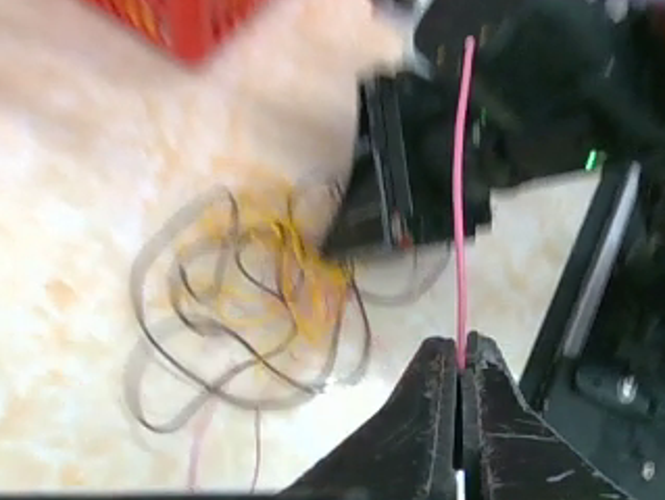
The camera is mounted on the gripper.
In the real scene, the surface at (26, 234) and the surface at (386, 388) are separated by 241 millimetres, point to point.
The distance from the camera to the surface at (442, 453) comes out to 91 millimetres.
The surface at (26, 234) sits 532 millimetres from the camera.
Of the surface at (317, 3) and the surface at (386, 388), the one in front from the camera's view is the surface at (386, 388).
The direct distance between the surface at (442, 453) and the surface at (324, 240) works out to 419 millimetres.
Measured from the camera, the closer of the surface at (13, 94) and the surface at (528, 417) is the surface at (528, 417).
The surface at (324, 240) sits 508 millimetres from the camera.
